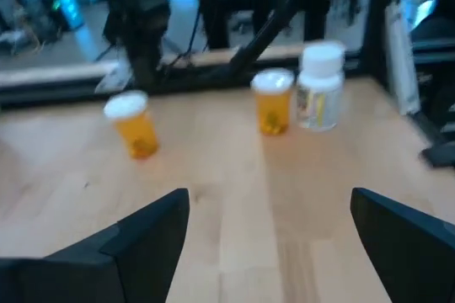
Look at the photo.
> To measure how far the white medicine bottle at (x=320, y=80) is from the gripper, holding the tape's zero end at the gripper, which way would the tape run as seen from the camera, left or right? Return JSON.
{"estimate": "right"}
> Suppose the lens faces south horizontally: is the white medicine bottle at (x=320, y=80) more to the east or west of the image centre? Return JSON.
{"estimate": "west"}
